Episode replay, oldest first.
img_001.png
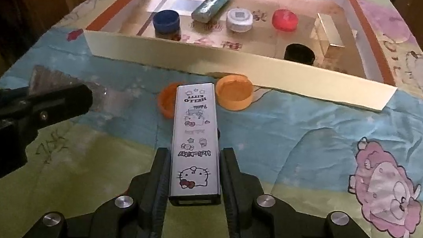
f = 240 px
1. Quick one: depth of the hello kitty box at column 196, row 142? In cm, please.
12.6
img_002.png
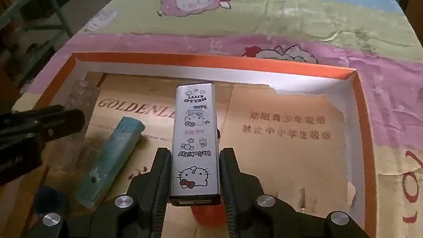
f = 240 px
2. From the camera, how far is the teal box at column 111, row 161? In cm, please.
17.1
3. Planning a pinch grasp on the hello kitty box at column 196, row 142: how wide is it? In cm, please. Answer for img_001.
2.5
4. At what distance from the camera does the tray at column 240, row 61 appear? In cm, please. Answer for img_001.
18.9
